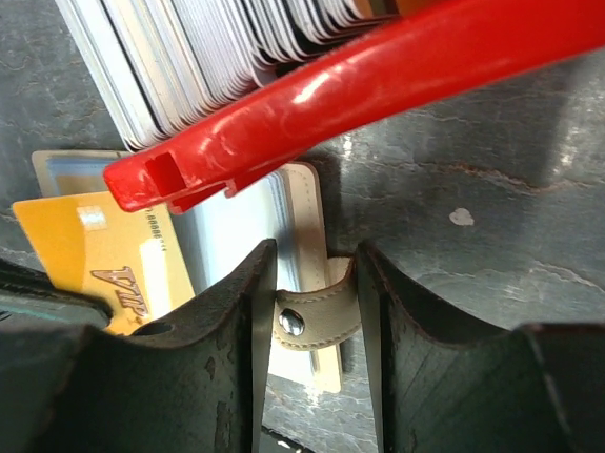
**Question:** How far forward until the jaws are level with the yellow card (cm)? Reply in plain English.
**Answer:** Approx. 0.8 centimeters.

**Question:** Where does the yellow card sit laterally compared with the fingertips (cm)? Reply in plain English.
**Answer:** It comes to 8.7 centimeters left.

